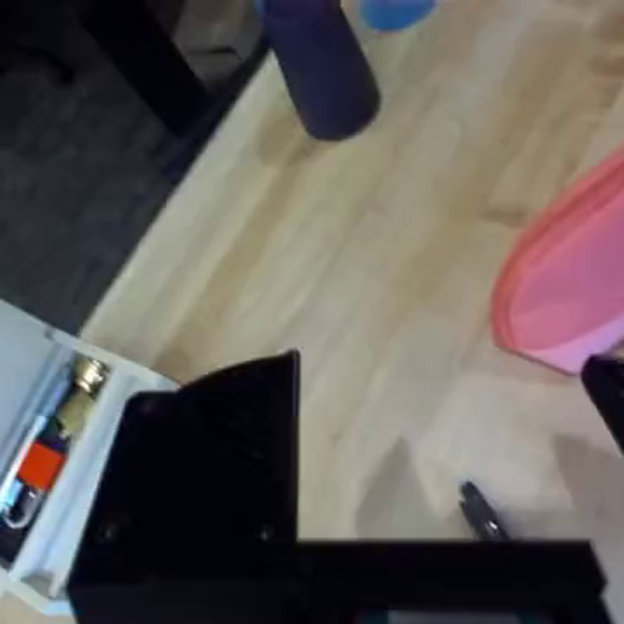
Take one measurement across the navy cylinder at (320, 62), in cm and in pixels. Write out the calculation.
True size ≈ 6.4 cm
Opposite edges: (284, 77), (360, 46)
Apparent size = sqrt((360 - 284)^2 + (77 - 46)^2) = 82 px
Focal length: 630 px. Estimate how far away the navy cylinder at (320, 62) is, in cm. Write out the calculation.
Distance from the camera = focal length * true size / apparent size = 630 * 6.4 / 82 = 49.2 cm
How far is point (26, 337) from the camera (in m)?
0.497
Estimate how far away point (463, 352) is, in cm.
45.1
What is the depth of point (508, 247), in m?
0.468
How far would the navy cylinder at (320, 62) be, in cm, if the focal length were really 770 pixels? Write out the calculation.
Distance from the camera = focal length * true size / apparent size = 770 * 6.4 / 82 = 60.1 cm
